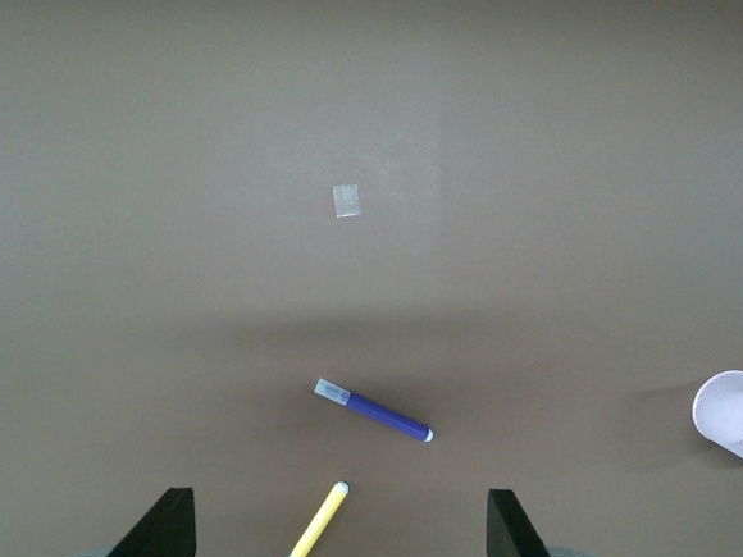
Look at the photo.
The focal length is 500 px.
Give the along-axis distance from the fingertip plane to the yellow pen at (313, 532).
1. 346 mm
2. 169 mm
1
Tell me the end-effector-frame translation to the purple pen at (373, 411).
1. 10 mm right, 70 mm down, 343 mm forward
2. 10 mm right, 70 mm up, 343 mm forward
1
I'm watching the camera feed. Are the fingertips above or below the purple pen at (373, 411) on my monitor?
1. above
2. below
2
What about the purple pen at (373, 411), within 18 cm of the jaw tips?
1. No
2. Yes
1
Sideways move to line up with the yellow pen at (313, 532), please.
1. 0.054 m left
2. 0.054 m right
1
